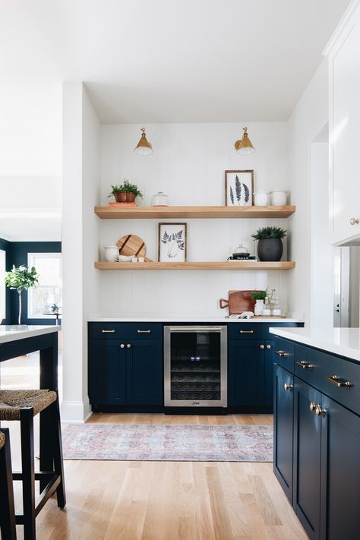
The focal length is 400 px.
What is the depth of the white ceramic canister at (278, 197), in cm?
390.4
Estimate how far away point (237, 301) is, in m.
4.062
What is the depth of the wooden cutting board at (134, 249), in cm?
412.5
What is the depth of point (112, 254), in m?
3.938
